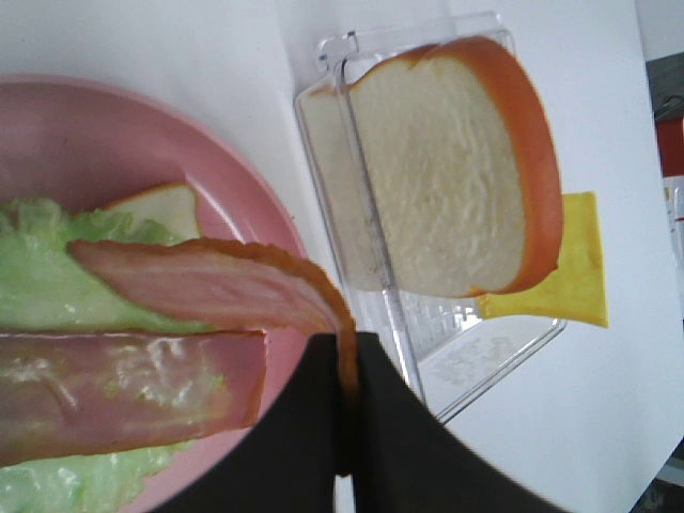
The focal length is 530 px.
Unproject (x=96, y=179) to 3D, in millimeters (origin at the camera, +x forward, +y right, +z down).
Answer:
(211, -97, -21)

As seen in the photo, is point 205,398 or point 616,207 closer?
point 205,398

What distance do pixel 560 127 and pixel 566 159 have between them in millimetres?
27

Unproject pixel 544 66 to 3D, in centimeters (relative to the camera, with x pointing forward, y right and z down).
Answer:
(41.6, 16.0, -13.0)

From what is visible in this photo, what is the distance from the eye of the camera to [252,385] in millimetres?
229

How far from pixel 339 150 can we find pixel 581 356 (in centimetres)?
31.1

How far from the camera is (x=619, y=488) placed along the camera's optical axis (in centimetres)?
47.5

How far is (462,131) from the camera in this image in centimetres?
19.0

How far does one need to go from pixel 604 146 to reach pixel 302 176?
1.045 ft

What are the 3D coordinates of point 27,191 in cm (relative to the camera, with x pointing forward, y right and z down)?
(19.9, -11.7, -1.5)

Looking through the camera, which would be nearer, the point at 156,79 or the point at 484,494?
the point at 484,494

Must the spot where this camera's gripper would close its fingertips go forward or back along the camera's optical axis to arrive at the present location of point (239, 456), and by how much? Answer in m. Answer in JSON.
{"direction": "back", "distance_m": 0.049}

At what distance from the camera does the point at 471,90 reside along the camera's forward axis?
0.593 ft

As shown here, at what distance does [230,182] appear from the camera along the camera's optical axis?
231 millimetres

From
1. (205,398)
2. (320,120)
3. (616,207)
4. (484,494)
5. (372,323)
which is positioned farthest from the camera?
(616,207)

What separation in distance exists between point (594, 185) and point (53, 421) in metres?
0.436

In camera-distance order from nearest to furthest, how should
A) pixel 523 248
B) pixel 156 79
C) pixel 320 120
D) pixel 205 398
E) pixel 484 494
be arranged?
pixel 484 494 < pixel 523 248 < pixel 205 398 < pixel 156 79 < pixel 320 120

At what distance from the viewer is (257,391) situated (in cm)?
23.1

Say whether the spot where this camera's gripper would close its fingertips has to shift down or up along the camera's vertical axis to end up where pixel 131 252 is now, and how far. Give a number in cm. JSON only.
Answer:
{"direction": "up", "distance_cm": 2.5}

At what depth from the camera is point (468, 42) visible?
0.186 m

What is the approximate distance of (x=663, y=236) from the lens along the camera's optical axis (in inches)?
21.14

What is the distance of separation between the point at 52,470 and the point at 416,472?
0.167 metres

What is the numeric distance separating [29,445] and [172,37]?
17.3cm

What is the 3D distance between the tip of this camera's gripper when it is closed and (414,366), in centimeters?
14.7

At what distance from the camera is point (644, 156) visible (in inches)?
20.28

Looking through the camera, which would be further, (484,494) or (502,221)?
(502,221)

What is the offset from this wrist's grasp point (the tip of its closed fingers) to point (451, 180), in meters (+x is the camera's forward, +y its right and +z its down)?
(0.080, 0.043, -0.052)
